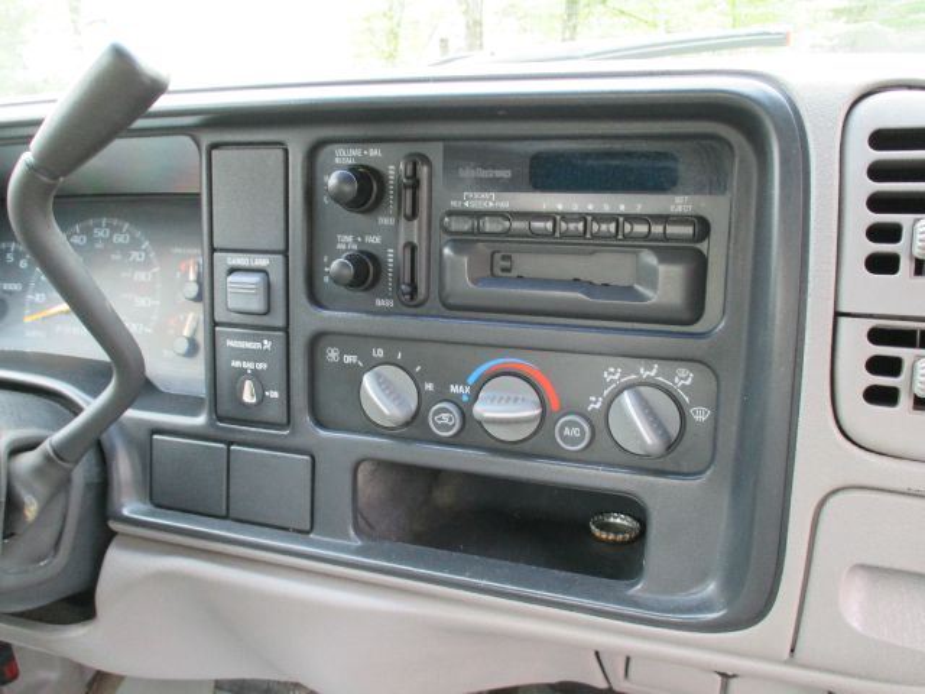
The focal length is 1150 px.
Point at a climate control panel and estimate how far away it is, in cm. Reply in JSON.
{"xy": [521, 402], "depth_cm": 65.3}
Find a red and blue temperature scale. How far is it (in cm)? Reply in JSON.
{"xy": [516, 367], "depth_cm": 65.8}
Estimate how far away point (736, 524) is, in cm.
62.4
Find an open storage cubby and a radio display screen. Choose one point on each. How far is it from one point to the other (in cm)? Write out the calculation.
Open storage cubby: at (495, 519), depth ≈ 75.5 cm
Radio display screen: at (587, 166), depth ≈ 62.7 cm
Difference across the image ≈ 21.7 cm
Depth difference = 75.5 - 62.7 = 12.8 cm
Distance = √(difference across the image² + depth difference²) = √(21.7² + 12.8²) = 25.2 cm
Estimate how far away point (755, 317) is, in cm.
60.2
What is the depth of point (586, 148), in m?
0.627
